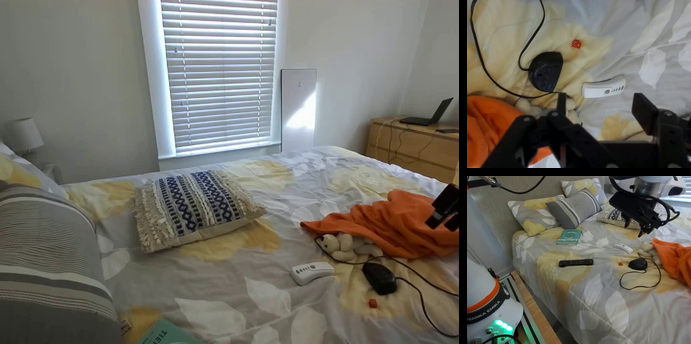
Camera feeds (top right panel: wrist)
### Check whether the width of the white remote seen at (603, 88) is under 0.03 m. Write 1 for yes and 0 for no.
0

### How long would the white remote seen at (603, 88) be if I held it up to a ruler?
Around 0.132 m.

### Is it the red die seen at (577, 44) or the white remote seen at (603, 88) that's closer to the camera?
The red die.

